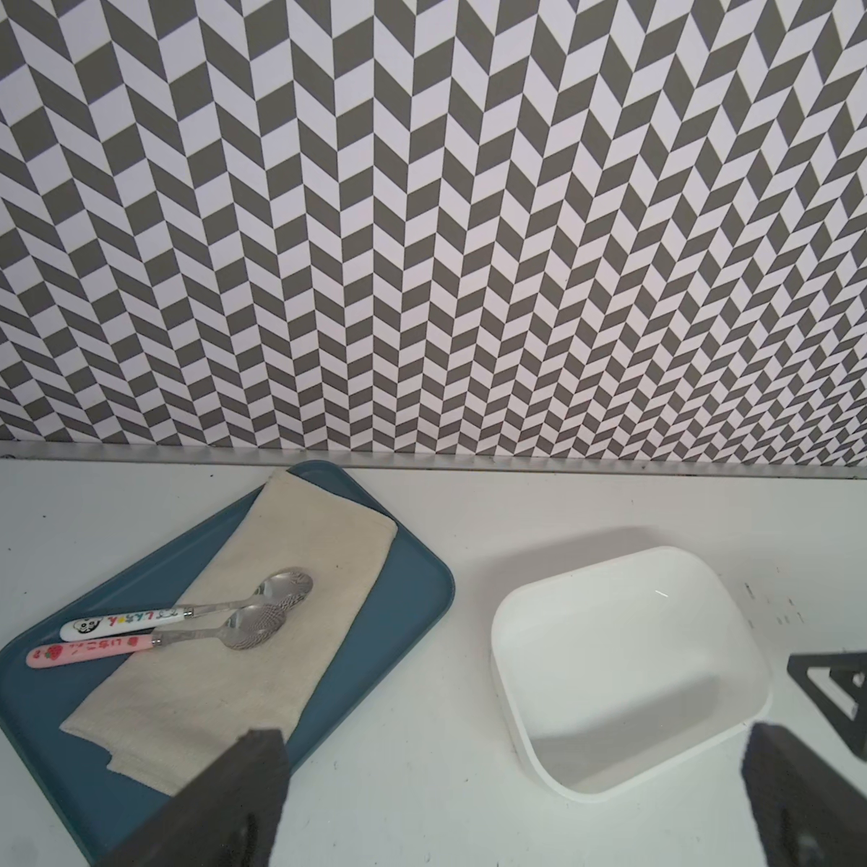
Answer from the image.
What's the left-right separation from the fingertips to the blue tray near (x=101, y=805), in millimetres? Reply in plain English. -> My estimate is 265 mm left.
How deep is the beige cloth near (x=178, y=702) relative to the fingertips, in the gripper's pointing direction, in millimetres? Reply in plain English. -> Something like 190 mm.
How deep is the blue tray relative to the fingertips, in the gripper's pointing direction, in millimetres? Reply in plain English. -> 136 mm forward.
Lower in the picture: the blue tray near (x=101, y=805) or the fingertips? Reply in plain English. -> In the picture, the blue tray near (x=101, y=805) appears lower than the fingertips.
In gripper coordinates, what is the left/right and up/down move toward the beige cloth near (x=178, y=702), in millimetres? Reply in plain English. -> It's 230 mm left and 246 mm down.
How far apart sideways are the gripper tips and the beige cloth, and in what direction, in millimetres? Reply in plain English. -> That's 230 mm left.
